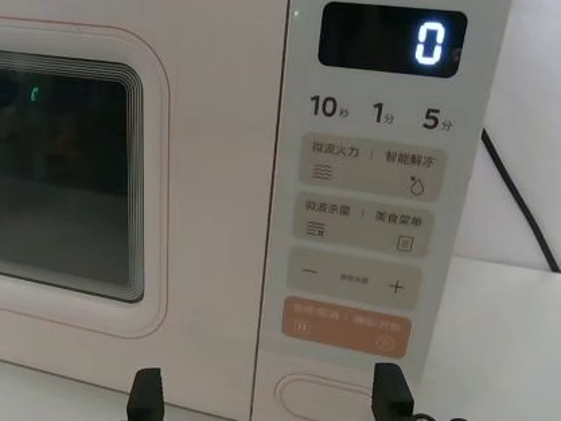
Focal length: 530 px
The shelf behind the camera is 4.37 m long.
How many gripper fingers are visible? Two gripper fingers are visible.
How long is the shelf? The shelf is 4.37 m long.
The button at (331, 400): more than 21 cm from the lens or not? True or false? True.
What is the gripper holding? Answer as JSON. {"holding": null}
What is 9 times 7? It's 63.
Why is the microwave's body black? It isn't black; it's whitish.
